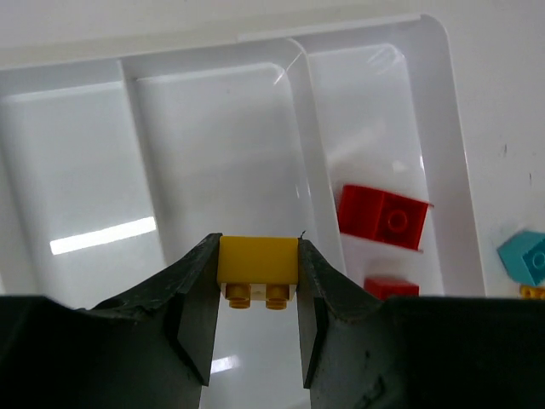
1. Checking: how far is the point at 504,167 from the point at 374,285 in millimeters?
Around 155 mm
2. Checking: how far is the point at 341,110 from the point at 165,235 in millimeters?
Around 147 mm
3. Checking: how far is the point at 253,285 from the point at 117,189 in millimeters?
Around 124 mm
